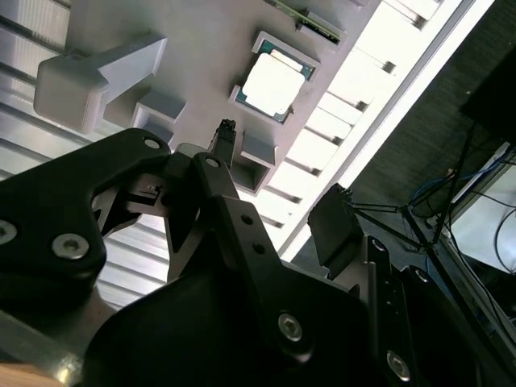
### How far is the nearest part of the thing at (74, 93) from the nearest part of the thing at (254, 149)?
9.3 cm.

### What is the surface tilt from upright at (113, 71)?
2°.

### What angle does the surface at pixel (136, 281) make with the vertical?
90°.

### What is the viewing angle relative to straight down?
34°.

